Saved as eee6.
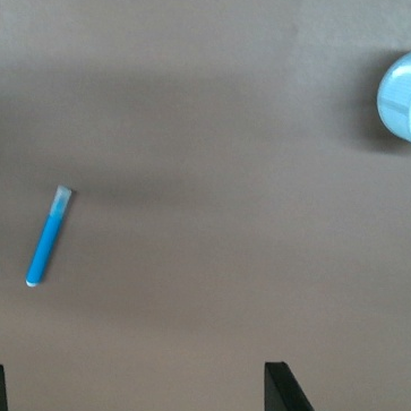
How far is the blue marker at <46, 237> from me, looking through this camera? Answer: 50 cm
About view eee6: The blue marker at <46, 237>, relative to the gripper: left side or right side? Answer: left
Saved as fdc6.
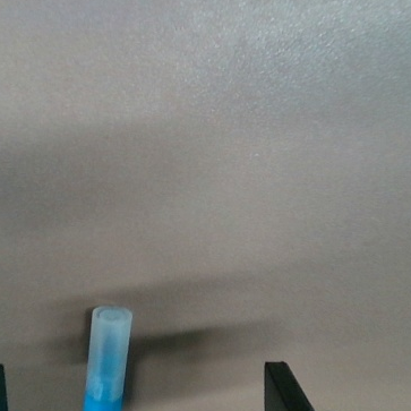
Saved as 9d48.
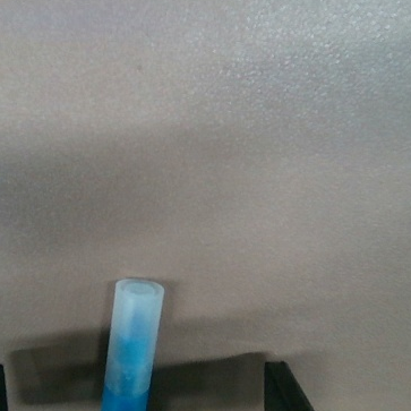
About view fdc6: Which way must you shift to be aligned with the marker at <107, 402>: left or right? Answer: left
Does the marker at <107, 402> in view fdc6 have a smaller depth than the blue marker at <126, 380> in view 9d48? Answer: no
